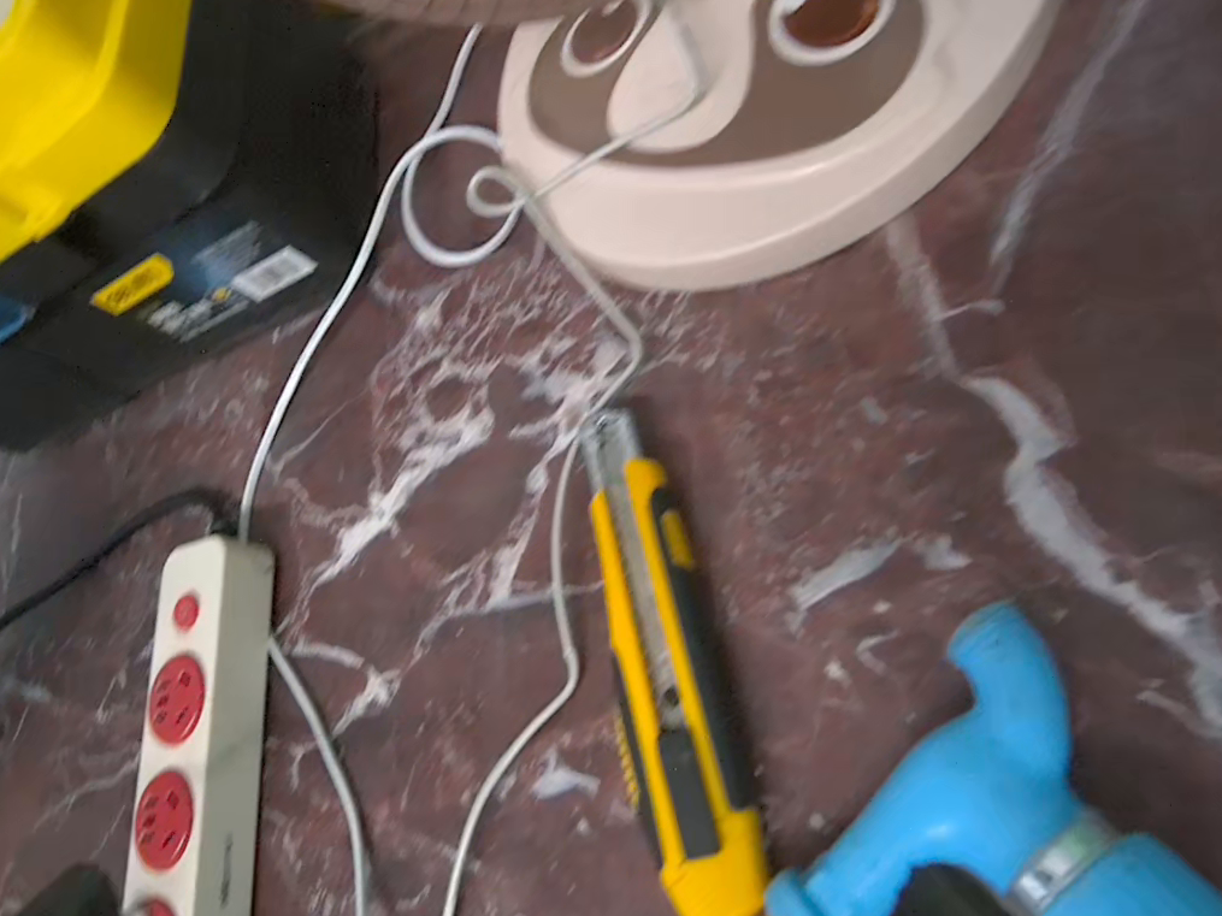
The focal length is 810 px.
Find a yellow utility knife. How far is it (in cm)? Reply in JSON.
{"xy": [679, 713], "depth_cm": 24.8}
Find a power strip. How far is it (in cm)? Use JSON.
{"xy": [181, 893], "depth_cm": 31.6}
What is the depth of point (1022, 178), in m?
0.252
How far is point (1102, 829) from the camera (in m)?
0.177
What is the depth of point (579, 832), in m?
0.269
